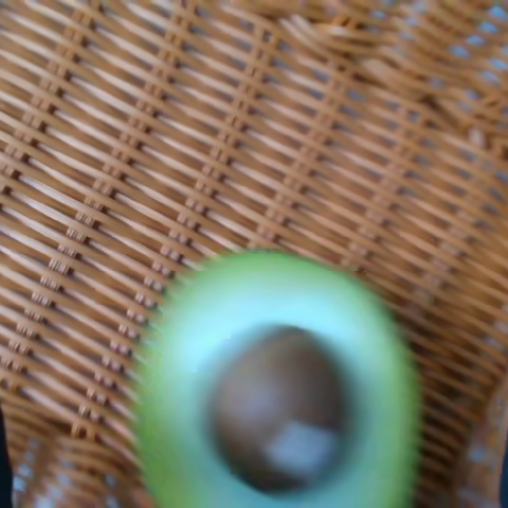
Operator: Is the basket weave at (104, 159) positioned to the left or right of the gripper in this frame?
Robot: left
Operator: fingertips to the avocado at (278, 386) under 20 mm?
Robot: no
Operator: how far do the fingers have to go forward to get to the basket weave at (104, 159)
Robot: 10.0 cm
